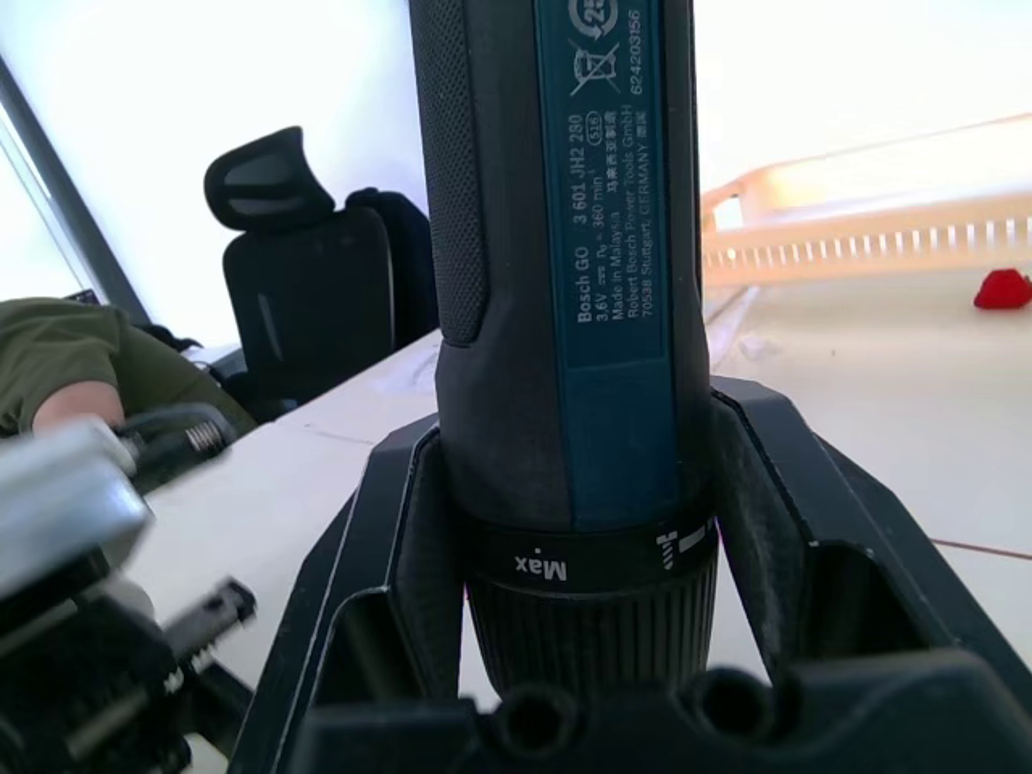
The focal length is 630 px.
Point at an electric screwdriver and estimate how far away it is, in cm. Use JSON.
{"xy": [557, 104], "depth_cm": 6.4}
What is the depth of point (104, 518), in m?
0.114
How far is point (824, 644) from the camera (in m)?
0.062
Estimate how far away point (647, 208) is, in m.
0.069
